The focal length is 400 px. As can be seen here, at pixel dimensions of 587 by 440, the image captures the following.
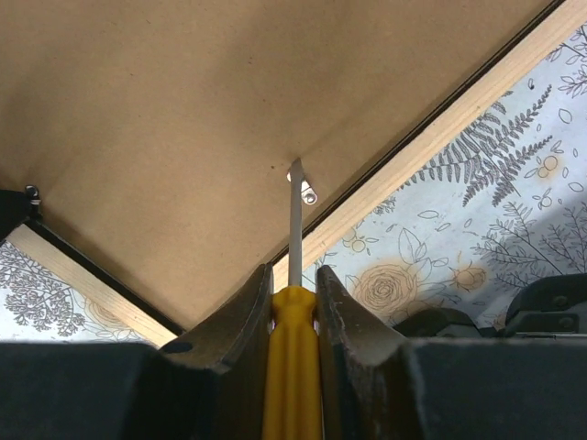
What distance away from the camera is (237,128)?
0.207 meters

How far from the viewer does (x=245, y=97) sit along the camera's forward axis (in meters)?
0.201

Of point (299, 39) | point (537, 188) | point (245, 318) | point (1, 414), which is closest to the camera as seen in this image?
point (1, 414)

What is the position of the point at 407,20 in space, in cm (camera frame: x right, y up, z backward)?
(5.5, 9.7, -19.2)

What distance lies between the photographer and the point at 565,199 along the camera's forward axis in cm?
23.8

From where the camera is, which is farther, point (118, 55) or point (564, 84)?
point (564, 84)

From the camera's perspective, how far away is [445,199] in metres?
0.236

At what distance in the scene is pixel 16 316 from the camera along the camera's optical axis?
25.3 cm

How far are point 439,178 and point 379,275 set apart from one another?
2.77 inches

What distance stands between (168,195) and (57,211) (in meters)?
0.063

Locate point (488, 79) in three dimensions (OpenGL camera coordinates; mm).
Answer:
(99, 71, -200)

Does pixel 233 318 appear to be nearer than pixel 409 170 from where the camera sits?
Yes

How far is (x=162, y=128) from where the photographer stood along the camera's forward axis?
205 mm

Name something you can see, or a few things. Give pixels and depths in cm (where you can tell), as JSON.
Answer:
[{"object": "screwdriver", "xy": [293, 367], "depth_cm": 10.0}, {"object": "small silver clip", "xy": [307, 194]}]

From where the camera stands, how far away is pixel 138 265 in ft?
0.772

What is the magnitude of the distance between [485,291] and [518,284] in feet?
0.072

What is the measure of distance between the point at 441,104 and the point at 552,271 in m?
0.140

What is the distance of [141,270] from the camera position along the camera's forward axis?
0.778 feet
